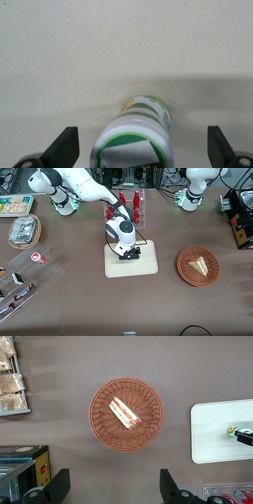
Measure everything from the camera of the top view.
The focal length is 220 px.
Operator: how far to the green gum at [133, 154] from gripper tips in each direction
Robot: Left by 4 mm, down by 2 mm, back by 28 mm
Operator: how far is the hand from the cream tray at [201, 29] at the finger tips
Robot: 111 mm
